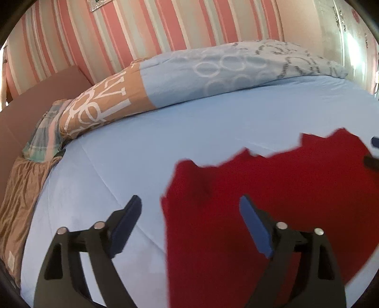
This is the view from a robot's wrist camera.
| camera-to-point at 254,155 distance | 23.9 centimetres |
| the light blue bed sheet seen at 213,133 z-depth | 33.2 centimetres |
| relative depth the point at 131,138 wrt the point at 191,277 | 30.1 centimetres |
| depth to the point at 175,80 | 46.1 centimetres |
| the point at 224,242 z-depth | 14.1 centimetres |
| estimated depth of the point at 159,86 | 46.7 centimetres |
| 3D distance between the point at 191,277 and the light blue bed sheet seen at 213,133 | 28.9 centimetres |
